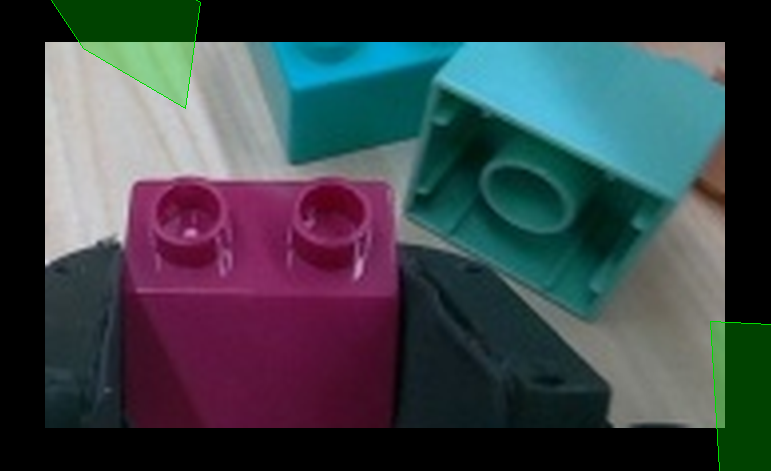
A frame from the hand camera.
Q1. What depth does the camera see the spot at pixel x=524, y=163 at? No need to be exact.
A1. Maybe 5 inches.

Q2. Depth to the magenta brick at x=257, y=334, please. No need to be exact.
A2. 4 inches, roughly.

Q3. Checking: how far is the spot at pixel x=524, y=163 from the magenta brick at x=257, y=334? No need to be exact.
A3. Roughly 2 inches.

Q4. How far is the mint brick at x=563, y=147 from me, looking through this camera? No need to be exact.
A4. It's about 4 inches away.

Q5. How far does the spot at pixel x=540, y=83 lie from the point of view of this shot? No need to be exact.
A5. I'd estimate 4 inches.

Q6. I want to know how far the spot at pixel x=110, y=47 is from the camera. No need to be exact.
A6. That's 6 inches.

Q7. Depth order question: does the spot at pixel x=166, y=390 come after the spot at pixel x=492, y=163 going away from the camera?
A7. No.

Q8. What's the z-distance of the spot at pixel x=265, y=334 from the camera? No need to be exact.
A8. 4 inches, roughly.

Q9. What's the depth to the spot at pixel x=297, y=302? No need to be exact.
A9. It's 4 inches away.

